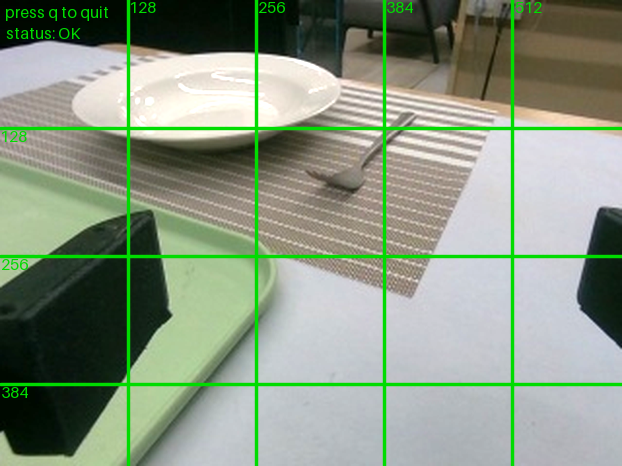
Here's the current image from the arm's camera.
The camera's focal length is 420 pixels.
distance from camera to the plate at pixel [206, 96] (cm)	42
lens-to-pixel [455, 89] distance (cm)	149
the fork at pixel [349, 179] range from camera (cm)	30
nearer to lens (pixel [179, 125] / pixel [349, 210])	pixel [349, 210]
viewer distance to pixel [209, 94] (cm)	42
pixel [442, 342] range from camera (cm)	18
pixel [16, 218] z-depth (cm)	26
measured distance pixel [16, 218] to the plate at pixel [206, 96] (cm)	21
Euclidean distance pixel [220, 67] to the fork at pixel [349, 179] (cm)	22
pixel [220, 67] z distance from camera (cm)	43
